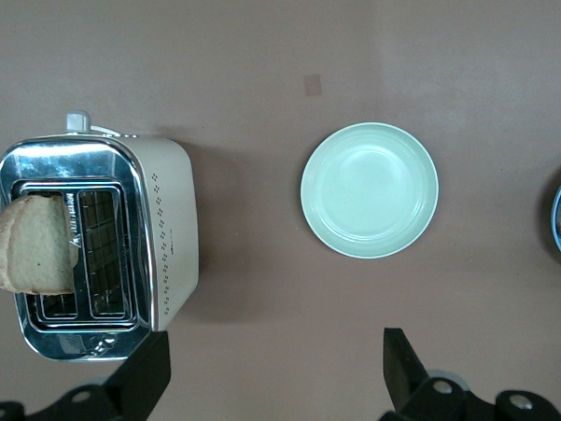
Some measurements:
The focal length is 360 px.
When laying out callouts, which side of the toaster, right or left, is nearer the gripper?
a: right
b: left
a
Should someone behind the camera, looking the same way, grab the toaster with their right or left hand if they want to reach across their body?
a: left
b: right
b
